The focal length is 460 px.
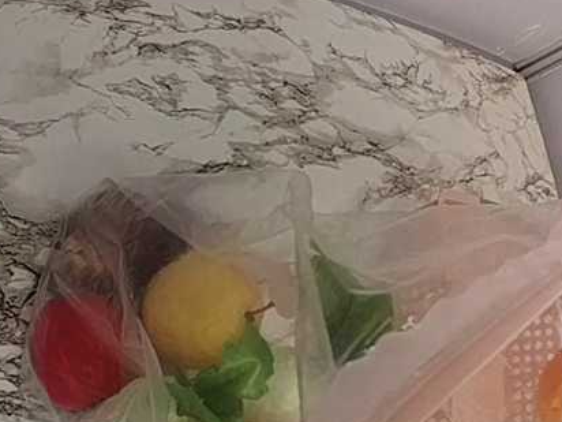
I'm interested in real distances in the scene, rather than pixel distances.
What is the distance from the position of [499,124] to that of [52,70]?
606 millimetres

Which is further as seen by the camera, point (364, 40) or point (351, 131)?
point (364, 40)

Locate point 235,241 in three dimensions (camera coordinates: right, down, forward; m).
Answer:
(-0.036, 0.024, 0.365)

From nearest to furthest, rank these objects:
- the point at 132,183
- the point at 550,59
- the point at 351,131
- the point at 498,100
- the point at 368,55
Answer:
1. the point at 132,183
2. the point at 351,131
3. the point at 368,55
4. the point at 498,100
5. the point at 550,59

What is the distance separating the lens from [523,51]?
0.713 meters

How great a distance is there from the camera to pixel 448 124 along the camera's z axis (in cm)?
56.6

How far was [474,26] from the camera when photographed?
0.636m

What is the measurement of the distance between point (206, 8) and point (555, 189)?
0.630 meters

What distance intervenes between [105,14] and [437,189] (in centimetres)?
40.1

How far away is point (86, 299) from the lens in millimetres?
281

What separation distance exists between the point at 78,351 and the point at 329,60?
384 mm

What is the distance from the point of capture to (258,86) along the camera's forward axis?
1.406 ft

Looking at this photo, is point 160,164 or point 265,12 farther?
point 265,12

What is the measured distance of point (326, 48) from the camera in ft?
1.609

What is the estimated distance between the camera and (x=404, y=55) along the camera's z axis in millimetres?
561

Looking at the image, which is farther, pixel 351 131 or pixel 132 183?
pixel 351 131

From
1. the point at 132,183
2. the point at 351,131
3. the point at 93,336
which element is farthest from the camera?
the point at 351,131

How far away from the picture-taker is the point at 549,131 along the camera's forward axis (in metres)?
0.736

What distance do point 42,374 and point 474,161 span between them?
1.789 ft

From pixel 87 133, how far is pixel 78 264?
10.4 cm

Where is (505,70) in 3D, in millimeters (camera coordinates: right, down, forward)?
(386, -247, 710)

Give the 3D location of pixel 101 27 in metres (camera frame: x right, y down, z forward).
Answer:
(-0.157, -0.160, 0.362)

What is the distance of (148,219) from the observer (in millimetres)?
333
